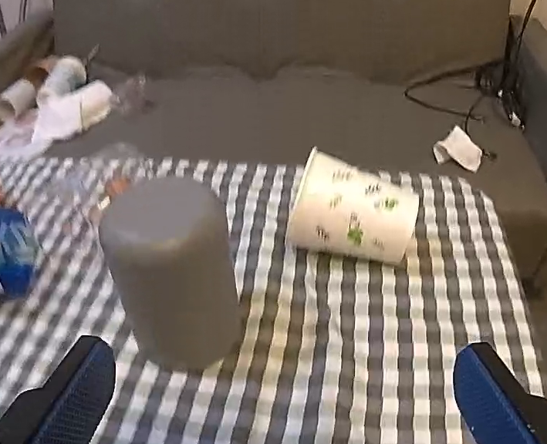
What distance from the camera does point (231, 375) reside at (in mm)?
278

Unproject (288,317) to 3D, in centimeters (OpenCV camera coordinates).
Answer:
(1.0, 6.3, 31.1)

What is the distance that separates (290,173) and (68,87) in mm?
828

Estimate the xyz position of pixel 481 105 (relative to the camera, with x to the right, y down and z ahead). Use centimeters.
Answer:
(45.8, -25.5, 95.7)

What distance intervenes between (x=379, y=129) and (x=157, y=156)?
42.4 centimetres

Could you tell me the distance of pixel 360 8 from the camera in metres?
0.993

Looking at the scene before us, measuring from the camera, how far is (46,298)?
1.074 feet

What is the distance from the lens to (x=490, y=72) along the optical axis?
1.008 m

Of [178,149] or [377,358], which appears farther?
[178,149]

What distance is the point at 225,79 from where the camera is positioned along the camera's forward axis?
109.2 centimetres

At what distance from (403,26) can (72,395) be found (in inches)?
42.69

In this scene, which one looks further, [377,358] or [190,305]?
[377,358]

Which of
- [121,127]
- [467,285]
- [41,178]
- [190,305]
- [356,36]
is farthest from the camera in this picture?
[356,36]

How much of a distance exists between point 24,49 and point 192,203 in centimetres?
111.0

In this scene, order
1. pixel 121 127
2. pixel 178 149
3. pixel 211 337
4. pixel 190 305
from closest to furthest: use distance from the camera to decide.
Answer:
pixel 190 305 → pixel 211 337 → pixel 178 149 → pixel 121 127

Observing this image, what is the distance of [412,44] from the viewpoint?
101.3 cm

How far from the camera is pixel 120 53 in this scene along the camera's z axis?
1129 millimetres

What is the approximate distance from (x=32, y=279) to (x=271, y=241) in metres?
0.193

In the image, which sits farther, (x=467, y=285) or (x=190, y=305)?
(x=467, y=285)

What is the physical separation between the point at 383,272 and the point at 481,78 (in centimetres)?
88.1

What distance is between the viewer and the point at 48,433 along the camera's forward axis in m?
0.075

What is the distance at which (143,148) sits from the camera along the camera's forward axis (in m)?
0.875

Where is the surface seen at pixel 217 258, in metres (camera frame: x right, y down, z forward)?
(-0.029, 0.019, 0.244)
